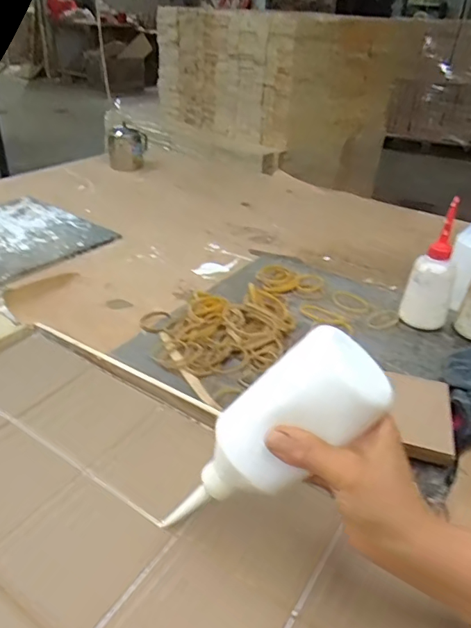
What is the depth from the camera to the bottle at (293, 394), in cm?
34.0
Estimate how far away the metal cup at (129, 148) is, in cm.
128.3
